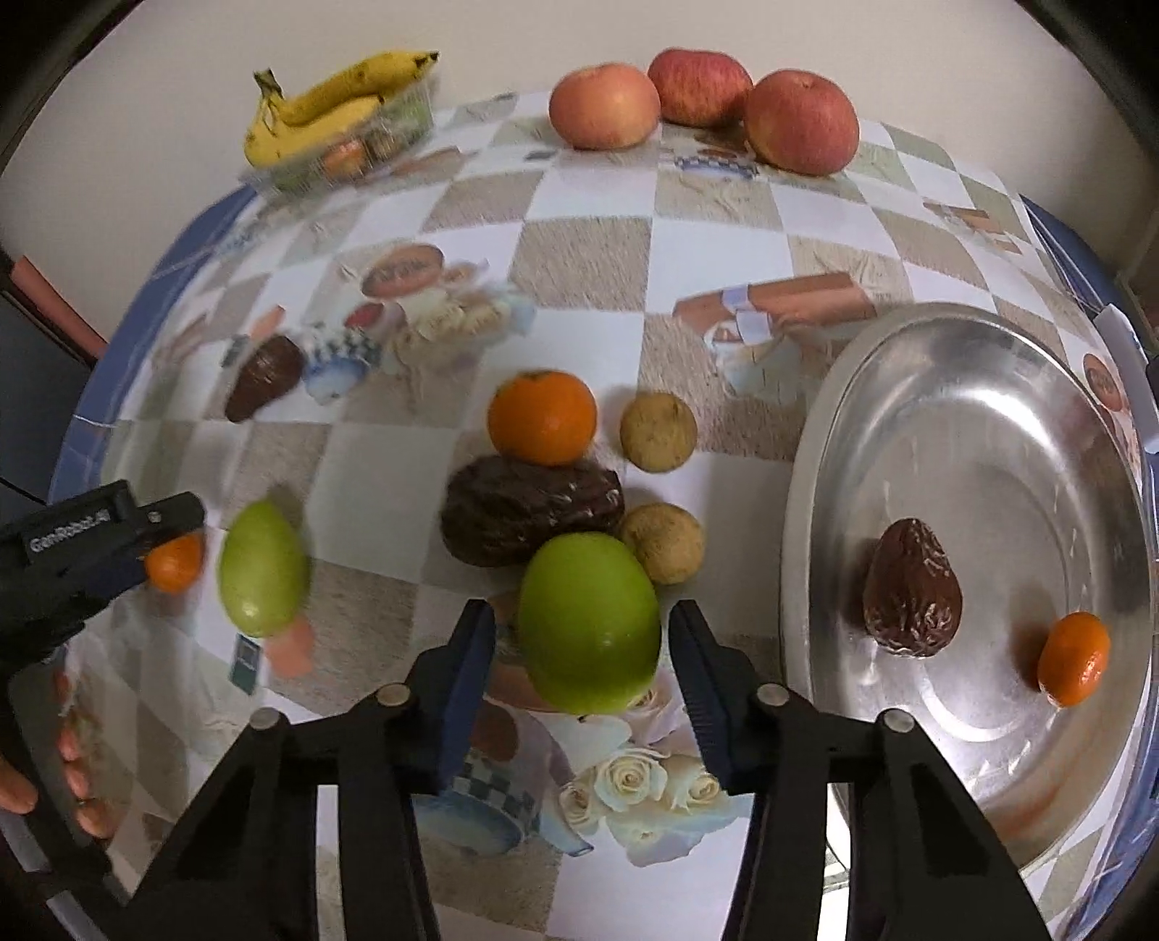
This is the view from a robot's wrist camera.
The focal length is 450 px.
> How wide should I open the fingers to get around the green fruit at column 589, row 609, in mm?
36
